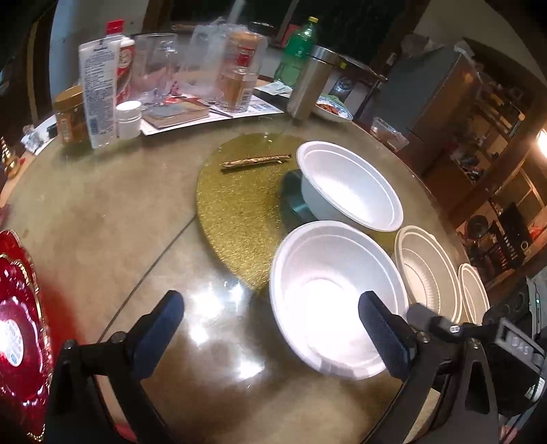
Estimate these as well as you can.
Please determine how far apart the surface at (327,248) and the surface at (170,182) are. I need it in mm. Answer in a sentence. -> The Euclidean distance from the surface at (327,248) to the surface at (170,182) measures 201 mm.
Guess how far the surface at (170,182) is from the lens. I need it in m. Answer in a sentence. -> From where the picture was taken, the surface at (170,182) is about 0.240 m away.
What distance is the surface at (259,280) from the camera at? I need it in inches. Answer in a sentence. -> The distance from the camera to the surface at (259,280) is 7.3 in.
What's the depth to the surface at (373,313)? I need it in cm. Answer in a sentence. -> Relative to the camera, the surface at (373,313) sits at a depth of 9.2 cm.
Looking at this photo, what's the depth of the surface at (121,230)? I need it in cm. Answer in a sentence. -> The surface at (121,230) has a depth from the camera of 18.3 cm.
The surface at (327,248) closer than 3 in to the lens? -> no
